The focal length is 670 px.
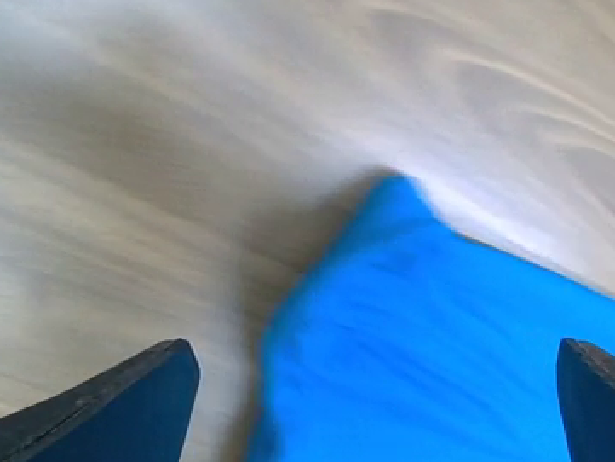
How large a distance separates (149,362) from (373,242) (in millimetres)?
124

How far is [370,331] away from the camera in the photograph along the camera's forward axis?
24.8cm

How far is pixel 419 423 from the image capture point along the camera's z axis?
0.861 feet

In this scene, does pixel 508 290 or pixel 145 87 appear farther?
pixel 508 290

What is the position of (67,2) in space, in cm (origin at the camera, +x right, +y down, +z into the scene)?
(-6.9, -6.6, 21.1)

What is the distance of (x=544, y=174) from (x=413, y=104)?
65mm

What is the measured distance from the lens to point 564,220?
0.270 meters

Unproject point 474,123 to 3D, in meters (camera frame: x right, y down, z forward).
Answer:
(0.064, -0.041, 0.250)

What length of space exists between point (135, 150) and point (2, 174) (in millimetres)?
39

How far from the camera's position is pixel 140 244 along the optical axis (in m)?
0.229

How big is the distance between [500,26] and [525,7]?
0.042ft

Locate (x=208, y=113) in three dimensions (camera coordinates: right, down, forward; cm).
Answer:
(-3.1, -3.8, 22.7)

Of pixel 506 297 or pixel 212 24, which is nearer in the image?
pixel 212 24

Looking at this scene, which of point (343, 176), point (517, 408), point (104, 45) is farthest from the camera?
point (517, 408)

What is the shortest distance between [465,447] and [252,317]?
0.358ft

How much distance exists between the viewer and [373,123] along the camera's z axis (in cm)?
24.1

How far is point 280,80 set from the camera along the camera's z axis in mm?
230

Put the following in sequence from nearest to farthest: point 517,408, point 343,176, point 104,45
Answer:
point 104,45
point 343,176
point 517,408

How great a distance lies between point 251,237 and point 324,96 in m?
0.055

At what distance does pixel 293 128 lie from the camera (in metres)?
0.234

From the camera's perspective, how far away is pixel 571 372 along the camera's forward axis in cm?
13.4

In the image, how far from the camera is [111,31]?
0.215 meters

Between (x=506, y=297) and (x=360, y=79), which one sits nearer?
(x=360, y=79)
